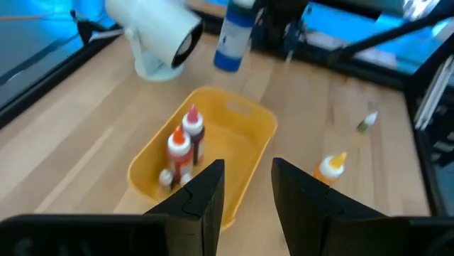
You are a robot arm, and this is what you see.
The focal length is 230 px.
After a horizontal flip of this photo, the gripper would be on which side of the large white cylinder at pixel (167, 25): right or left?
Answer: Left.
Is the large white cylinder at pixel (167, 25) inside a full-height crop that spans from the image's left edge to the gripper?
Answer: Yes.
